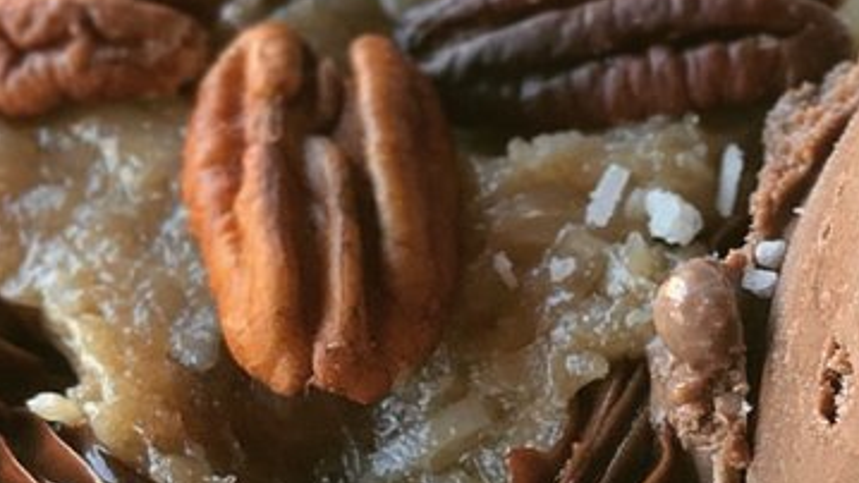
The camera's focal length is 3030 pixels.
The range from the camera to the pecan half at (628, 29) is 0.23 meters.
